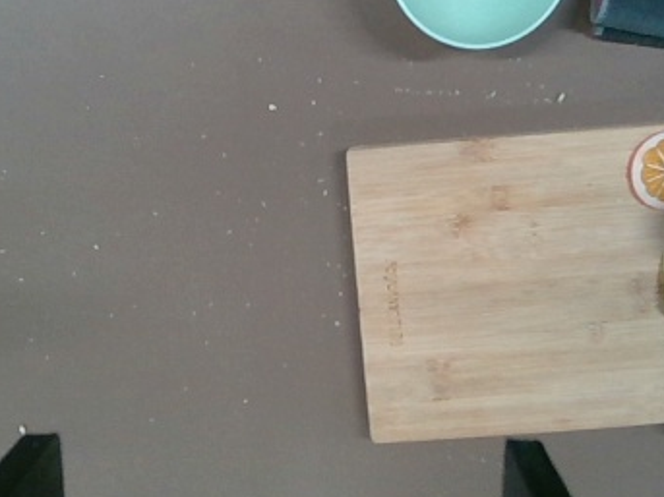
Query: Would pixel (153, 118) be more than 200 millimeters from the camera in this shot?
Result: Yep.
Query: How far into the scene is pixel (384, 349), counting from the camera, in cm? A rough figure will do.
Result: 58 centimeters.
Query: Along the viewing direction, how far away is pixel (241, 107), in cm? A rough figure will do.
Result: 55 centimeters.
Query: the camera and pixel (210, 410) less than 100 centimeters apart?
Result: Yep.
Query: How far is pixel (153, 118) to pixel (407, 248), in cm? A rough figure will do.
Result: 21 centimeters.
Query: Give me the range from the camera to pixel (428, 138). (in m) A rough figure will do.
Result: 0.55 meters.
